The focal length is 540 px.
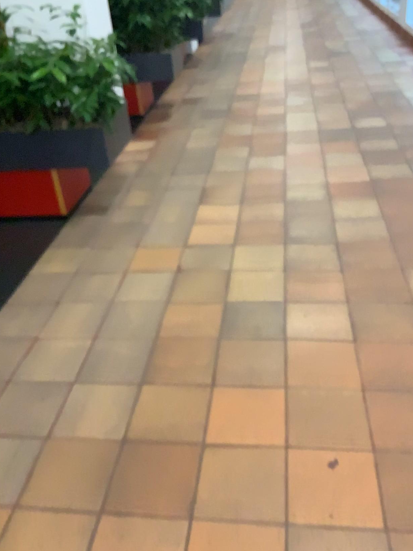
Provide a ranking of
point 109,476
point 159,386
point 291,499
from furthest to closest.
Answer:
point 159,386 > point 109,476 > point 291,499

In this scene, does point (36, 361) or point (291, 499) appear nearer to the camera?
point (291, 499)

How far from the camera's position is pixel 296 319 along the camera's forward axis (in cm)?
217

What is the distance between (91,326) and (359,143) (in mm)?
2464

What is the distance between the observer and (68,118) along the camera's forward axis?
2719mm

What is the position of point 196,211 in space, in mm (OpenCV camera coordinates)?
(-57, -369, 3106)

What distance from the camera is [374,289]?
2282 millimetres

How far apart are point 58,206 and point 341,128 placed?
2.25 m

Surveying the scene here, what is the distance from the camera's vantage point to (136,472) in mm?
1625

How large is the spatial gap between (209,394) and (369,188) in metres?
1.82

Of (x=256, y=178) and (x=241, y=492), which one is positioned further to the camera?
(x=256, y=178)

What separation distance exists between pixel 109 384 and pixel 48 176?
1.48 m

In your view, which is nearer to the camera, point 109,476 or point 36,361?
point 109,476

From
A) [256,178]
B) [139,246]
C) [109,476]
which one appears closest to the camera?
[109,476]

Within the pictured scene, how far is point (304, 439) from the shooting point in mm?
1669

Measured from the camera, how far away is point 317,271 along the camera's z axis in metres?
2.44

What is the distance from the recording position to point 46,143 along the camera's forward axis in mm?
2862

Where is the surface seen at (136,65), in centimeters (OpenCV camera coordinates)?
(-59, -177, 451)

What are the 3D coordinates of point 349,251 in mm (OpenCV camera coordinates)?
(675, -114, 2559)

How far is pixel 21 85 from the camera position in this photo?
2.63 m

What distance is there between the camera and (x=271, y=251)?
263cm

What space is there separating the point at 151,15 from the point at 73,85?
204 cm

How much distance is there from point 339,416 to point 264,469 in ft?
1.01
